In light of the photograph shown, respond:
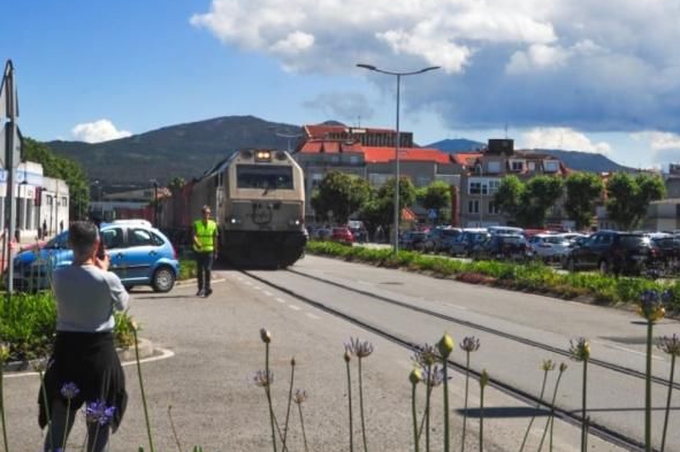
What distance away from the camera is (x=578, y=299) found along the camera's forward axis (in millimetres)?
23849

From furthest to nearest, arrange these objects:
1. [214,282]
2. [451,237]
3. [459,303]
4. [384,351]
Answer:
1. [451,237]
2. [214,282]
3. [459,303]
4. [384,351]

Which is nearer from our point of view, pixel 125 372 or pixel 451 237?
pixel 125 372

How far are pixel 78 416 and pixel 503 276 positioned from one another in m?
22.2

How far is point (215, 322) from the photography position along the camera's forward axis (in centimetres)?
1603

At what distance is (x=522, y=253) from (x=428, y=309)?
31130mm

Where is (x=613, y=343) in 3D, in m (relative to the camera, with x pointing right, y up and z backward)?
(3.93, -1.68, -14.80)

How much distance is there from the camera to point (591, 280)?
24007mm

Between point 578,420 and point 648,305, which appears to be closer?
point 648,305

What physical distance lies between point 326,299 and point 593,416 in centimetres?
1267

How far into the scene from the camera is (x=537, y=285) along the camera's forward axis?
26.1m

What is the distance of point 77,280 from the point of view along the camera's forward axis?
5.35m

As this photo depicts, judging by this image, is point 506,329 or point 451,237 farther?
point 451,237

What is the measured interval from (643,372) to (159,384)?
5.30m

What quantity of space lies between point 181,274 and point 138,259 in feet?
11.7

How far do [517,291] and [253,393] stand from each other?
59.1ft

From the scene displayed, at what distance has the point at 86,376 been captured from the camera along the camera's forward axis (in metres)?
5.23

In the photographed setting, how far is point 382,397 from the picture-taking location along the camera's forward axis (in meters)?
9.46

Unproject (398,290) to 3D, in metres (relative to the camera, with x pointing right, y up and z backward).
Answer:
(1.44, -1.59, -25.05)

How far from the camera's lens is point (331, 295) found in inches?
888

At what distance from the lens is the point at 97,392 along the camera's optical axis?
520cm

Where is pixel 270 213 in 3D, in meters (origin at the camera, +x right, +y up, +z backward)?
(-2.24, 0.41, -32.44)

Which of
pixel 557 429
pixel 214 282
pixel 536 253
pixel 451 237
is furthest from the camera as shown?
pixel 451 237
